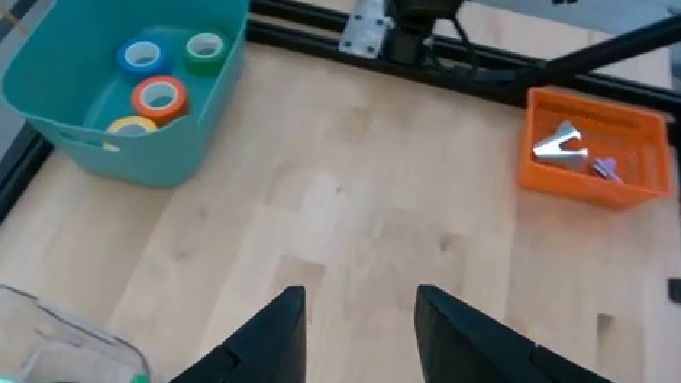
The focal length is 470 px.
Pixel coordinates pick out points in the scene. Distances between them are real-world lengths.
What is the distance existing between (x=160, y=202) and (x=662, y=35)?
0.58 m

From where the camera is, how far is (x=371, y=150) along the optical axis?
1.891 ft

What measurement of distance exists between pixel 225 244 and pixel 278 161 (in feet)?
0.40

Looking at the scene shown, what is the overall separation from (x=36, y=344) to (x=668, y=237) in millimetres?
680

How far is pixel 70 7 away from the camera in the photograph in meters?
0.52

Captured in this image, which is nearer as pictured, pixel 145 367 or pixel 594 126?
pixel 145 367

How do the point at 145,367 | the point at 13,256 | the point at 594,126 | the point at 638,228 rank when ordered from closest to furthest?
the point at 145,367
the point at 13,256
the point at 638,228
the point at 594,126

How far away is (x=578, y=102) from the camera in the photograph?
58.6cm

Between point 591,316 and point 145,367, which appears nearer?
point 145,367

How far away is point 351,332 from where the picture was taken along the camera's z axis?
0.46 m

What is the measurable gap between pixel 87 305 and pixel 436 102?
475 mm

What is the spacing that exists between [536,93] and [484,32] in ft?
0.53

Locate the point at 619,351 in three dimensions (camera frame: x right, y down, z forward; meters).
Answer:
(0.277, 0.160, 0.470)

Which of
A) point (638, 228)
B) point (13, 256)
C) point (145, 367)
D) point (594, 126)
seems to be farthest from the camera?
point (594, 126)

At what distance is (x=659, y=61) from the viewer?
68.9 centimetres

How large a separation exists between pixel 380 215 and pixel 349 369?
17.2 cm

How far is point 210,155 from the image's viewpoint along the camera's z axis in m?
0.55

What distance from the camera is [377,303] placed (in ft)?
1.56

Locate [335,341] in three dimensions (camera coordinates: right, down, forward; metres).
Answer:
(-0.005, 0.147, 0.451)

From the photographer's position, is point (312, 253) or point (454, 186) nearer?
point (312, 253)

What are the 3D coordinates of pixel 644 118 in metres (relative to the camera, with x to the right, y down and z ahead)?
(0.362, -0.087, 0.583)

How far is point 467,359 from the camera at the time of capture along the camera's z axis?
76 mm

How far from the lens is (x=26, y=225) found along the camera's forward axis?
0.49 m
